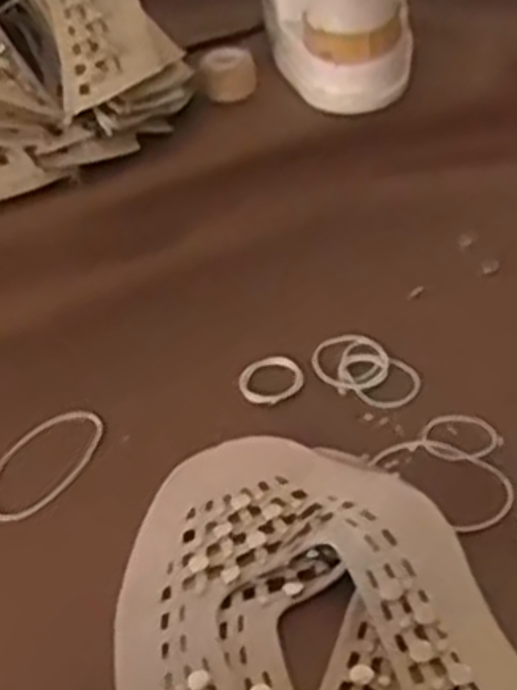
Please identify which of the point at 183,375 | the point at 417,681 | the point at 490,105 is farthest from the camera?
the point at 490,105

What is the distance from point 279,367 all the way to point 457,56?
337 mm

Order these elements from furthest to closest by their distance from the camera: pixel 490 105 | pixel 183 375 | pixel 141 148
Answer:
pixel 490 105 → pixel 141 148 → pixel 183 375

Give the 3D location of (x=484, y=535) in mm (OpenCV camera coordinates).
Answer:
(123, 104, 550)

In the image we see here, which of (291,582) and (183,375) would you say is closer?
(291,582)

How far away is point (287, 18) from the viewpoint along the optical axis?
80.3cm

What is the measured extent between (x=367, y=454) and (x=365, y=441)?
0.046ft

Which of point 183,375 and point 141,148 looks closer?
point 183,375

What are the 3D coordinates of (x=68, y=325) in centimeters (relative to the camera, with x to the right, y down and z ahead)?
(-12.5, -1.2, 69.0)

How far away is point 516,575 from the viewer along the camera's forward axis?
1.741 ft

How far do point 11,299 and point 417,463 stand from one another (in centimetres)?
29.8

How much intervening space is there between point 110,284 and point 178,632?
0.267 meters

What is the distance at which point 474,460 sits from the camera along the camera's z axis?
0.594 meters

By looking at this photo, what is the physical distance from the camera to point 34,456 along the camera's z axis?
0.638 meters

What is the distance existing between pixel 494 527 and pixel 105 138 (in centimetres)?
38.2

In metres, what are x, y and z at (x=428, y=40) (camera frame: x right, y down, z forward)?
(0.141, -0.249, 0.859)

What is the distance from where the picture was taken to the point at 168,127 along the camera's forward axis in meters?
0.767

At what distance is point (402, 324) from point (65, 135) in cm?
26.4

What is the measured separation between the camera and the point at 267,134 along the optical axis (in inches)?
31.62

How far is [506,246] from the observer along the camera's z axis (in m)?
0.746

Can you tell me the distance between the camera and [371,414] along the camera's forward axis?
2.097 ft

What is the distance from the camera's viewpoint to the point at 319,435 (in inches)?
25.20
